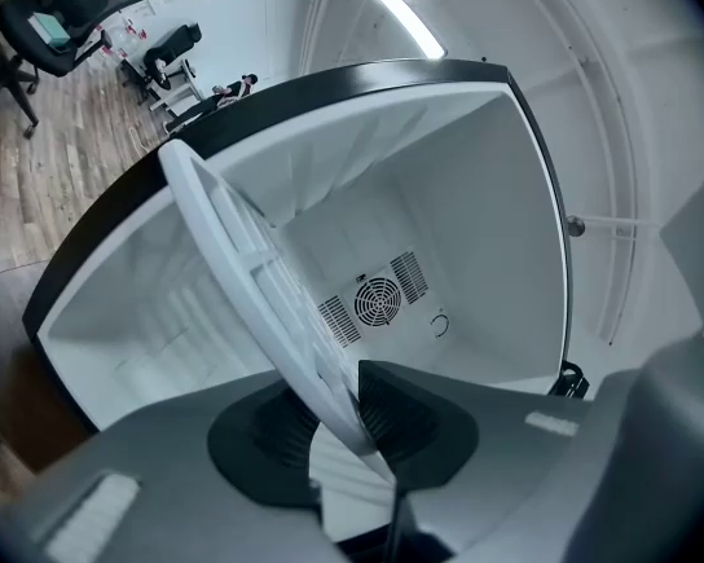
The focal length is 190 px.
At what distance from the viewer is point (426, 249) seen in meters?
0.31

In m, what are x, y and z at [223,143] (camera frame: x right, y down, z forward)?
(-0.048, -0.053, 0.055)

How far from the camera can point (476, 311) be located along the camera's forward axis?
0.28m

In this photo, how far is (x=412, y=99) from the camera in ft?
0.24

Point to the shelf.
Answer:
(245, 267)

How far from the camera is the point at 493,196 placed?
169 mm

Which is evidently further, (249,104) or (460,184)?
(460,184)

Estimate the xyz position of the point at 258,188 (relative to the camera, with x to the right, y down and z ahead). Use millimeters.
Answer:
(-55, -55, 101)

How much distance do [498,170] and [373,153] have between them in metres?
0.12

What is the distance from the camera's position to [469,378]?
277 mm

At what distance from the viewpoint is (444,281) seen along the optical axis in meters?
0.32

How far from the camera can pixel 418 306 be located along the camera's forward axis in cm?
32.8

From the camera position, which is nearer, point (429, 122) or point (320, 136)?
point (320, 136)

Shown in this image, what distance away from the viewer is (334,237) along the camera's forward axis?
0.871 feet

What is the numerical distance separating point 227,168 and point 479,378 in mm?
379

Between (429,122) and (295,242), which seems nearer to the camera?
(429,122)

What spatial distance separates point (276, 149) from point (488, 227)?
22.7 centimetres
